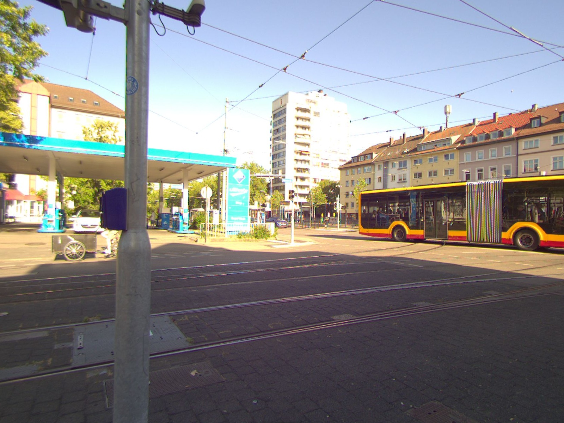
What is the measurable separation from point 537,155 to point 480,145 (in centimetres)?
910

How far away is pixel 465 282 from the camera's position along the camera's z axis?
7.28m

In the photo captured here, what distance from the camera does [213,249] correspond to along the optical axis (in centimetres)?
1447

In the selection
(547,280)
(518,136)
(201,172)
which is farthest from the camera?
(518,136)

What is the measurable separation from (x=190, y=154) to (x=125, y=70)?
22.0m

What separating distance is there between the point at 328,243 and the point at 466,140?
182 feet

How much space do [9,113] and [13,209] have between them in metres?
11.9

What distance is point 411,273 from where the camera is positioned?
8.25 m

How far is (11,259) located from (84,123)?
52.5 metres

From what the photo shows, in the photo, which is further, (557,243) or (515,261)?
(557,243)

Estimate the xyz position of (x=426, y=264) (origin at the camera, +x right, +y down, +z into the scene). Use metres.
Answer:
(4.06, 1.45, 9.71)

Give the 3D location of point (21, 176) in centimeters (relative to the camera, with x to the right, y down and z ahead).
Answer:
(-3579, -455, 4809)

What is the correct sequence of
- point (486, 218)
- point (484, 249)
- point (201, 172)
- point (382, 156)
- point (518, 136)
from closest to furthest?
point (484, 249) → point (486, 218) → point (201, 172) → point (518, 136) → point (382, 156)

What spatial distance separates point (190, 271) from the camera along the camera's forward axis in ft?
26.7

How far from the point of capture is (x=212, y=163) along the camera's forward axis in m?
24.6

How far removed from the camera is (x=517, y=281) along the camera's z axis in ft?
24.6

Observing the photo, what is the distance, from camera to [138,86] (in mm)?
1652

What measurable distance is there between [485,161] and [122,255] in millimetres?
62142

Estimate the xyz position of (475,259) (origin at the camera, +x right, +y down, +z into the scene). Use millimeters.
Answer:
(6256, 1512, 11139)

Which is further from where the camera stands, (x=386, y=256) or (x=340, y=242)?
(x=340, y=242)

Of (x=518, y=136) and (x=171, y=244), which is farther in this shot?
(x=518, y=136)

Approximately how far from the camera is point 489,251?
13.9 metres

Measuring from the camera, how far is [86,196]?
147 feet
